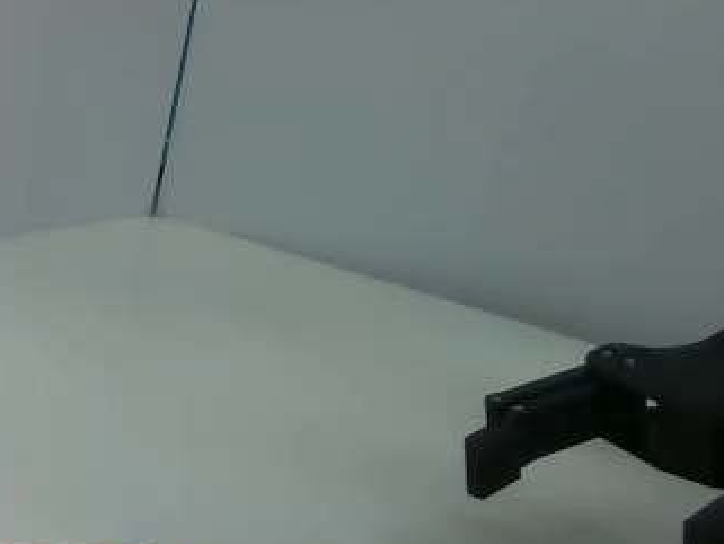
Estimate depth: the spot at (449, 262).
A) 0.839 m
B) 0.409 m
A)
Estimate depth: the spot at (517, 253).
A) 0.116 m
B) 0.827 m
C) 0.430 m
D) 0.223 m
B)
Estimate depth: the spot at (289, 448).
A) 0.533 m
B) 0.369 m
A)
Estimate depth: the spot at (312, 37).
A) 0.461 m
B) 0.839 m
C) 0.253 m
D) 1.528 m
B)
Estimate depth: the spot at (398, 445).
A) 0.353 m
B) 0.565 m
B)
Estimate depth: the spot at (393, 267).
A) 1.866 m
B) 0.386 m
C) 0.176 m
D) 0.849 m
D)
